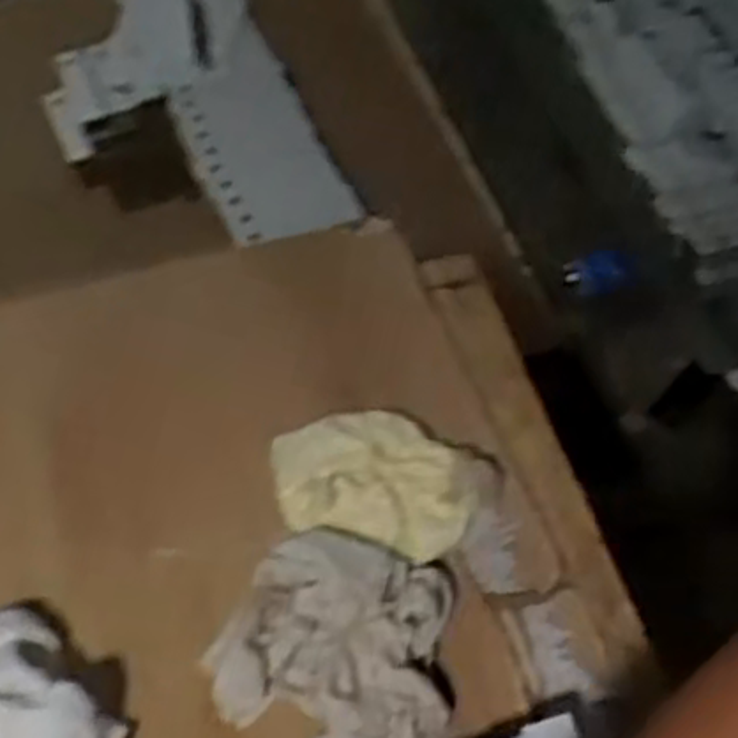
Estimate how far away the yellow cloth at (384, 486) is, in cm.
70.4
